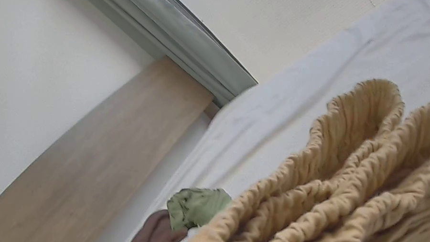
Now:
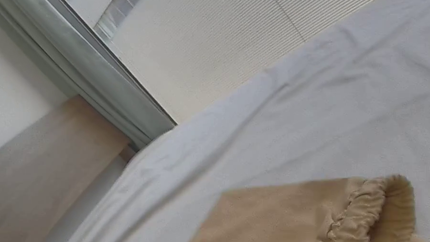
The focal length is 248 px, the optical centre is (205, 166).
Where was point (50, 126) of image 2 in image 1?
[143, 84]
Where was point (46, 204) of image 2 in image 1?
[145, 151]
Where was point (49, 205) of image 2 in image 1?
[148, 151]
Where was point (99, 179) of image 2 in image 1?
[188, 131]
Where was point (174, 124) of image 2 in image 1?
[255, 80]
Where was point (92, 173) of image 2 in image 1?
[184, 125]
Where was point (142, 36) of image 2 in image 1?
[224, 0]
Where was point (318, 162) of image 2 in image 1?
[406, 89]
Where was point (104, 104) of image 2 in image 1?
[191, 64]
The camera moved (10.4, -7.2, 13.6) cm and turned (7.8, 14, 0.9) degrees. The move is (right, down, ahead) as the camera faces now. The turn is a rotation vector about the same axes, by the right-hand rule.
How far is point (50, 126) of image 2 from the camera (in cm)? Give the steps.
Same point in image 1: (143, 84)
Lens distortion: too large to triangulate
Depth by eye ~ 104.4 cm
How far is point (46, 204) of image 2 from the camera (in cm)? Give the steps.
Same point in image 1: (145, 151)
Lens distortion: too large to triangulate
Depth by eye ~ 89.1 cm
